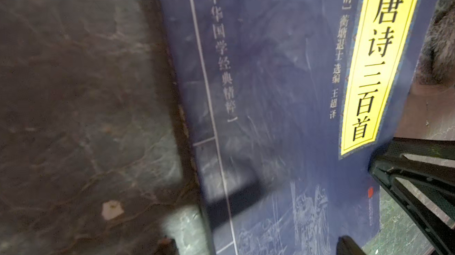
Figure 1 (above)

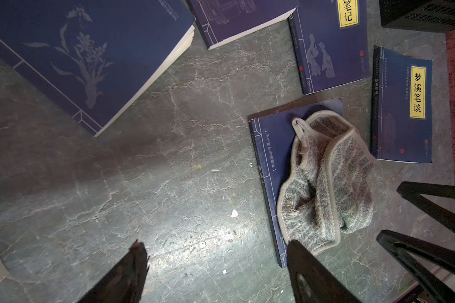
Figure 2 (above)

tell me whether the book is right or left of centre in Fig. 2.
Right.

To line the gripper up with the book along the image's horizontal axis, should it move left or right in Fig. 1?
Right.

